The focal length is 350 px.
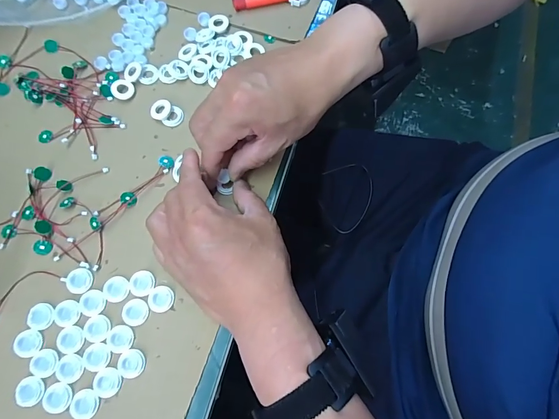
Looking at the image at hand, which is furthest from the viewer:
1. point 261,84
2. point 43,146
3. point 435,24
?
point 43,146

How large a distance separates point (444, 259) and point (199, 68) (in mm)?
317

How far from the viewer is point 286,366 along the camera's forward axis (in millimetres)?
240

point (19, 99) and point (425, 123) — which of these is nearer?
point (19, 99)

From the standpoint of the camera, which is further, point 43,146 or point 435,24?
point 43,146

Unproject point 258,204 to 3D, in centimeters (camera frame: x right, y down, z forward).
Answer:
(-1.9, -0.4, 31.3)

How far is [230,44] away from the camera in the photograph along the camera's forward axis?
0.38 m

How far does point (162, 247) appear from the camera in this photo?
0.30 meters

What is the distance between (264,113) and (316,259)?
0.895ft

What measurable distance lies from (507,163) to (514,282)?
0.13 meters

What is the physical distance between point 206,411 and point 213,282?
11.7 centimetres

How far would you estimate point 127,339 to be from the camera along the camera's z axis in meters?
0.31

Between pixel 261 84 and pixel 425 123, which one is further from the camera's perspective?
pixel 425 123

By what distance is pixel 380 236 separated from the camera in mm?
469

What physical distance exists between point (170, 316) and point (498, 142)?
1178mm

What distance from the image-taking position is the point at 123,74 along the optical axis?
38.1 centimetres

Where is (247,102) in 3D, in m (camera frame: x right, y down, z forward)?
(-0.025, -0.082, 0.265)

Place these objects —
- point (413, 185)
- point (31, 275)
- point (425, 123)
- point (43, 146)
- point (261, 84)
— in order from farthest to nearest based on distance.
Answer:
point (425, 123) > point (413, 185) > point (43, 146) > point (31, 275) > point (261, 84)

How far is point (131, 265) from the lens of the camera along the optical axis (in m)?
0.33

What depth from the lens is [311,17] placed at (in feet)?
1.32

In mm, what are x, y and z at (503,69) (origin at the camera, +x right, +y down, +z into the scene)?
(785, -491, 1202)

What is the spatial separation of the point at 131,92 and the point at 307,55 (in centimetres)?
20.6

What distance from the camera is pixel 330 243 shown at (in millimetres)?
497
